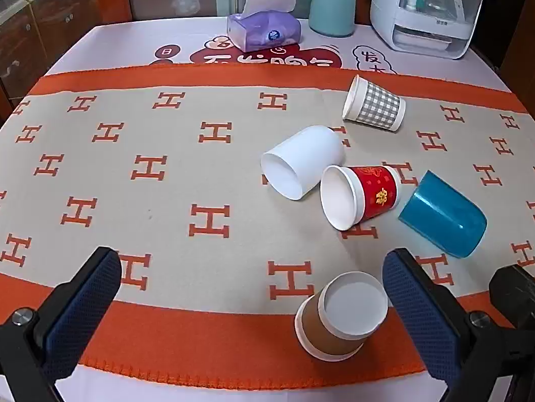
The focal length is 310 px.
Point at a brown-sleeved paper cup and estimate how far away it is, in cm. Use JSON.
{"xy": [335, 321], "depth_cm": 20.1}
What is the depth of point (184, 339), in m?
0.26
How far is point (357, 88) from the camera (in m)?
0.42
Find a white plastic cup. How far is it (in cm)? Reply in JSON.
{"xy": [293, 167], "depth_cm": 33.3}
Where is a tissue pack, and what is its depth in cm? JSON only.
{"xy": [262, 30], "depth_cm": 59.3}
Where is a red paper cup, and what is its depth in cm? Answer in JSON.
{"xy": [355, 195], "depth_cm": 29.6}
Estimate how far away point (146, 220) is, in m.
0.35
